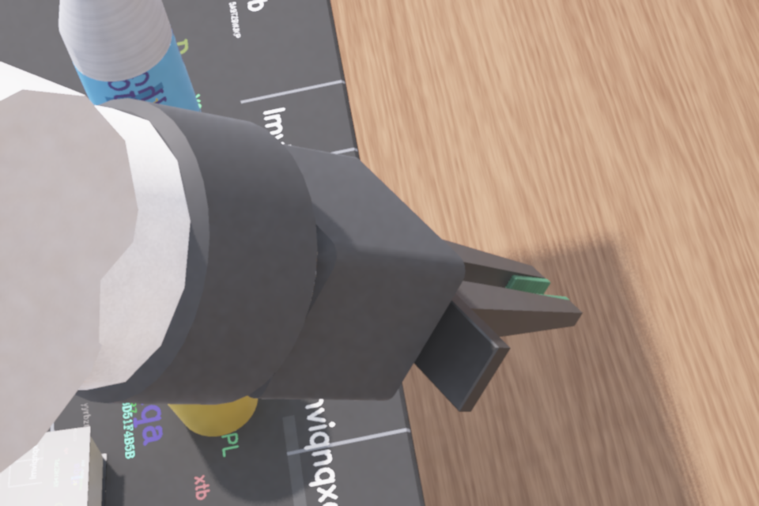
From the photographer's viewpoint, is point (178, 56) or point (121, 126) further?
point (178, 56)

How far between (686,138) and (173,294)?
1.461 meters

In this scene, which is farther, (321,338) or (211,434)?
(211,434)

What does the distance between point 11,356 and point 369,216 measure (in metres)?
0.123

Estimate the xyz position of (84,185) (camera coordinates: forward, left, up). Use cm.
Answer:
(30.8, 6.0, 1.4)

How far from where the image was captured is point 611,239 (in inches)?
65.96

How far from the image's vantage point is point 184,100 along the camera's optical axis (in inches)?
35.78

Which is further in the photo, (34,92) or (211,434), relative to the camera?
(211,434)

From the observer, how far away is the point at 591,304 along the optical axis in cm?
163.1

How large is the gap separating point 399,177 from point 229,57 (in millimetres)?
752

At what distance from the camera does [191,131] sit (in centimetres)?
35.5

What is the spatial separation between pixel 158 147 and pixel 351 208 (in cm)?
6.9

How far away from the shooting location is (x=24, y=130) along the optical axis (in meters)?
0.285

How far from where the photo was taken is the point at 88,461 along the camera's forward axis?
0.822 metres

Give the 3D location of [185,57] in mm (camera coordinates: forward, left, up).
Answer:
(1030, 131, 132)

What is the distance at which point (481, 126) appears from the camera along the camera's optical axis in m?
1.792

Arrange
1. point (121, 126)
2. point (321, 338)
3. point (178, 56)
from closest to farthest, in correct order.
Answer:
point (121, 126) → point (321, 338) → point (178, 56)

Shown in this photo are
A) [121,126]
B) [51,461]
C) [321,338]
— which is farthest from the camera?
[51,461]

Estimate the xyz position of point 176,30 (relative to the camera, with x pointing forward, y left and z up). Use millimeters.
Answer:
(1045, 139, 153)

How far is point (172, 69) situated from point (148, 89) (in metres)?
0.020

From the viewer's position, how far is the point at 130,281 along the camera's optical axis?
0.331 meters

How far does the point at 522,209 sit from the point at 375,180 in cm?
129.5

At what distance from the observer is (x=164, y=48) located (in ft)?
2.859
